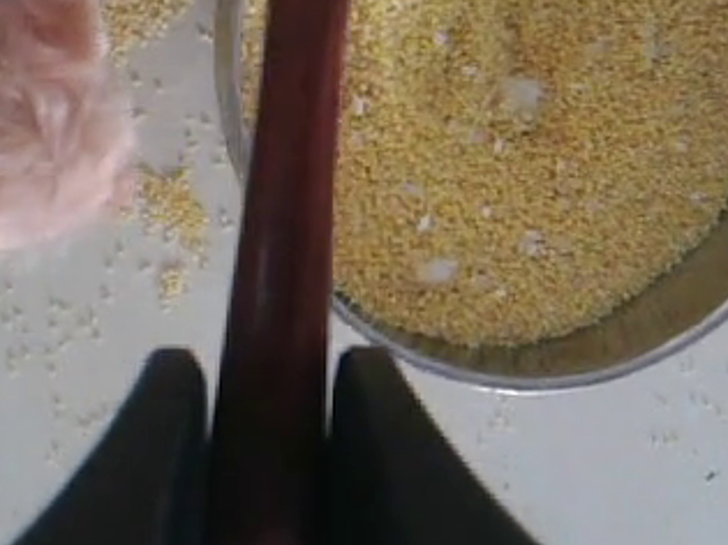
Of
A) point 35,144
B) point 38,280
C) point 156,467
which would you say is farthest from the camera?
point 38,280

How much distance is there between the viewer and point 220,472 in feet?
0.342

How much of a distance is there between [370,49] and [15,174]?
0.303 ft

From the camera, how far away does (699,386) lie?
33.3cm

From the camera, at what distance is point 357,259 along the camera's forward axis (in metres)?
0.235

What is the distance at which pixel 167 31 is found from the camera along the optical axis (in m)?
0.267

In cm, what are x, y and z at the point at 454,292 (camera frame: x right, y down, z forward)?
(1.9, 0.4, 24.6)

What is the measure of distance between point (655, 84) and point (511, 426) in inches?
4.10

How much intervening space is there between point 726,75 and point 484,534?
0.661 ft

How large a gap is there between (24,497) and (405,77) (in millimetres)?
139

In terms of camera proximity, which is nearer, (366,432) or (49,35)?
(366,432)

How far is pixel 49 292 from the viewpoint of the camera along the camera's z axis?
0.273 meters

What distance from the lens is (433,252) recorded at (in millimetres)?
244

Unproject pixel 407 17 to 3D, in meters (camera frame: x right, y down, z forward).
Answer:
(0.010, -0.055, 0.245)

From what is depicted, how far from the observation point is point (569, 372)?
246mm

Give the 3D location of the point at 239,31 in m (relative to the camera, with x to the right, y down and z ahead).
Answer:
(-0.025, -0.049, 0.226)

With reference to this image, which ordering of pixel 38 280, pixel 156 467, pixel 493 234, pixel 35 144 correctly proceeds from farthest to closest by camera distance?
pixel 38 280 > pixel 493 234 > pixel 35 144 > pixel 156 467

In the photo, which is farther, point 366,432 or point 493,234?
point 493,234

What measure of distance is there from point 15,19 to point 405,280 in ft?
0.329

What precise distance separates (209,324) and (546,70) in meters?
0.103

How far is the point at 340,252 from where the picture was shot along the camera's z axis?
0.765 feet

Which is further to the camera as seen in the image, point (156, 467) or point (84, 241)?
point (84, 241)

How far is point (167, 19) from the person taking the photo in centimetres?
26.7
